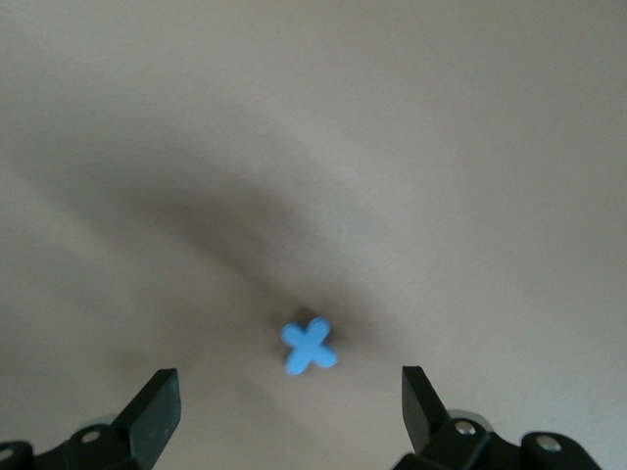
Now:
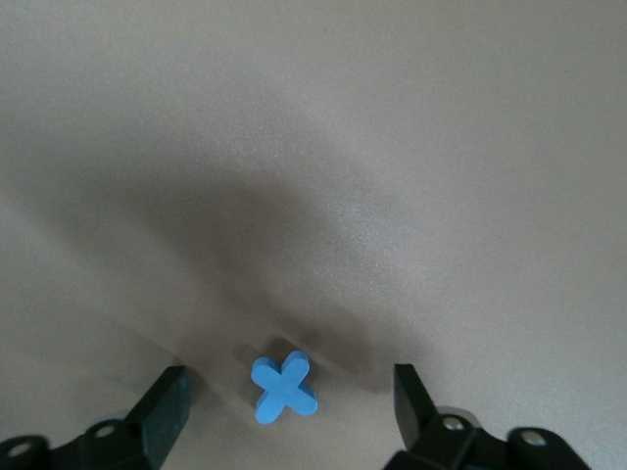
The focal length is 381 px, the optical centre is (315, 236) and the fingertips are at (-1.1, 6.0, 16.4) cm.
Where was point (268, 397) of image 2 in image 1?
[296, 353]
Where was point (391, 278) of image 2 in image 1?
[382, 272]
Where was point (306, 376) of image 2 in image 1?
[327, 336]
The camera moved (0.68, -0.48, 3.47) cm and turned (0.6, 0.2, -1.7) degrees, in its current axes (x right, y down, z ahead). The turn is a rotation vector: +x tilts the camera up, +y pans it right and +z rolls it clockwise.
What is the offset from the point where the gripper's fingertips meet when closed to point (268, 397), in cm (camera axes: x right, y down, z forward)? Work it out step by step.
Match in image 1: (296, 353)
Lens distortion: small
Without the rotation = (296, 353) rotated by (-0.6, -0.2, 1.7) degrees = (291, 357)
Disparity in y = 357 - 397 = -40 px
Pixels from centre = 357 - 236 = 121 px
Depth = (focal length * move down - pixels from centre * move ahead) / disparity = (381 * (-0.48) - 121 * 3.47) / (-40) = (-182.88 - 419.87) / (-40) = -602.75 / (-40) = 15.1 cm
Right of the camera = (x - centre x) * depth / focal length = (268 - 315) * 15.1 / 381 = -1.9 cm
Down from the camera = (y - centre y) * depth / focal length = (397 - 236) * 15.1 / 381 = 6.4 cm
Offset = (right, down, depth) - fingertips = (-1.9, 6.4, 15.1) - (-1.1, 6.0, 16.4) = (-0.8, 0.4, -1.3) cm
Would closing now pinch that exact spot? yes
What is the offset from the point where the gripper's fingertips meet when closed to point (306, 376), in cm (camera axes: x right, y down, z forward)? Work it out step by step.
Match in image 1: (327, 336)
Lens distortion: small
Without the rotation = (327, 336) rotated by (-0.6, -0.2, 1.7) degrees = (323, 341)
Disparity in y = 341 - 376 = -35 px
Pixels from centre = 341 - 236 = 105 px
Depth = (focal length * move down - pixels from centre * move ahead) / disparity = (381 * (-0.48) - 105 * 3.47) / (-35) = (-182.88 - 364.35) / (-35) = -547.23 / (-35) = 15.6 cm
Right of the camera = (x - centre x) * depth / focal length = (306 - 315) * 15.6 / 381 = -0.4 cm
Down from the camera = (y - centre y) * depth / focal length = (376 - 236) * 15.6 / 381 = 5.7 cm
Offset = (right, down, depth) - fingertips = (-0.4, 5.7, 15.6) - (-1.1, 6.0, 16.4) = (0.7, -0.3, -0.8) cm
Would closing now pinch that exact spot? yes
